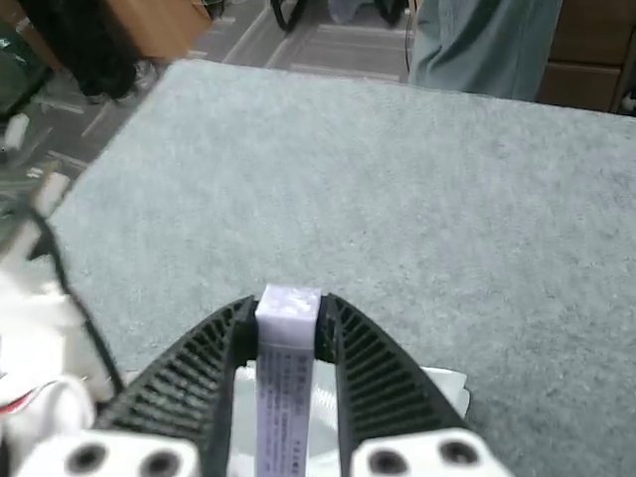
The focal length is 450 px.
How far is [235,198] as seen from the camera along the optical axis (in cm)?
50.0

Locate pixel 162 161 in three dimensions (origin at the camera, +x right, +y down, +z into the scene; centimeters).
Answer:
(-18.8, -9.1, 57.0)

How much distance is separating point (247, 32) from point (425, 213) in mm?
1495

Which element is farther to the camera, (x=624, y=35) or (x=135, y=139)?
(x=624, y=35)

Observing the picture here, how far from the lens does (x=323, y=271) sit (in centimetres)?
42.0

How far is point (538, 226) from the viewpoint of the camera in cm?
37.5

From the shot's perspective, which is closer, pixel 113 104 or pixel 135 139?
pixel 135 139

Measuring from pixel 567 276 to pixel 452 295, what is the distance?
3.40 inches

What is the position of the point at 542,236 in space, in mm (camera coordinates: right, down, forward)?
(188, 2, 371)

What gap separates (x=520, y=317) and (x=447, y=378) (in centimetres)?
7.3

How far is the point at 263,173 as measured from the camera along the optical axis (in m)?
0.50

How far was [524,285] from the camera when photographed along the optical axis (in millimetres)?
357

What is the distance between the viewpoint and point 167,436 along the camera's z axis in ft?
0.26

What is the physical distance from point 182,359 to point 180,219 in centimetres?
43.2

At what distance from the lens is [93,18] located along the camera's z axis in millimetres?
1593

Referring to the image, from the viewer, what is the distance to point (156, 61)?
6.006 feet

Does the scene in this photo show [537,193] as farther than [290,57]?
No

